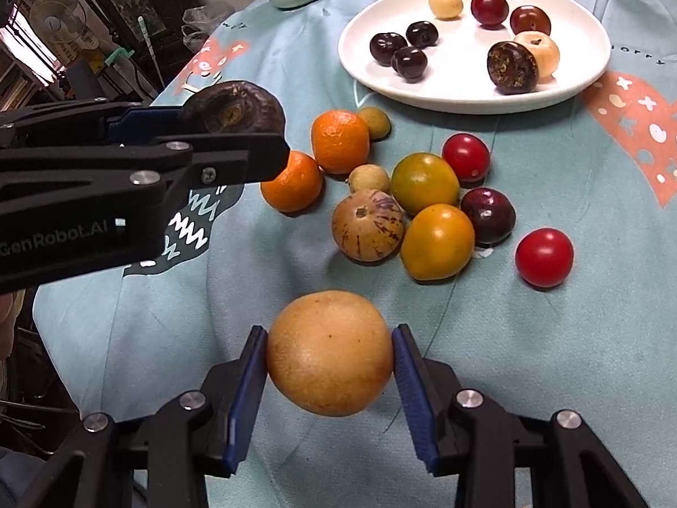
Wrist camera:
[request] Swinging the camera right or left would put the white plate at pixel (x=456, y=82) closer to the centre of view. Which is it?
[reply] right
[request] Moving the white plate at pixel (x=456, y=82) the greatest distance sideways to touch a side border, which border, left or right, would it touch?
[reply] left
[request] If a function returns true when its first argument is nearer the camera, does `check(the tan-orange fruit at pixel (x=295, y=188), the smooth tan round fruit at pixel (x=329, y=350))` return true?
[reply] no
[request] Suppose you skip the smooth tan round fruit at pixel (x=329, y=350) except when it is nearer the camera than the tan-orange fruit at pixel (x=295, y=188). Do you skip the smooth tan round fruit at pixel (x=329, y=350)?
[reply] no
